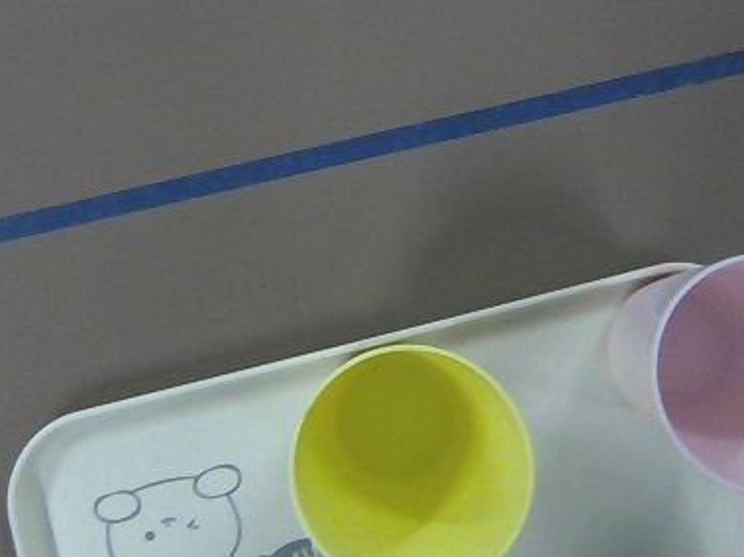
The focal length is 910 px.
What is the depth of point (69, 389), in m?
0.372
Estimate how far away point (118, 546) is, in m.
0.363
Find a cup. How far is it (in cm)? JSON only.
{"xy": [409, 457], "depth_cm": 36.5}
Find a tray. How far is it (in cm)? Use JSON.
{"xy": [633, 536], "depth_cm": 36.4}
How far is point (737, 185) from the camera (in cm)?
37.9
